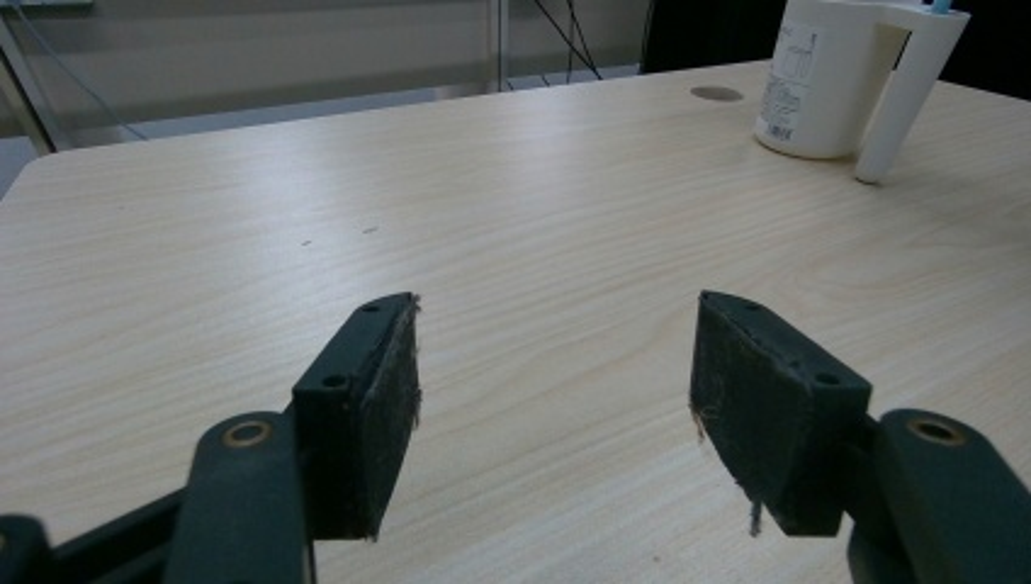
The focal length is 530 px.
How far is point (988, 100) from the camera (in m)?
0.49
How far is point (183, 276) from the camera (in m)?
0.24
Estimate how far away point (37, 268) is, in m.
0.24
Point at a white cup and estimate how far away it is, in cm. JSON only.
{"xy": [827, 74], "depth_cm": 32.9}
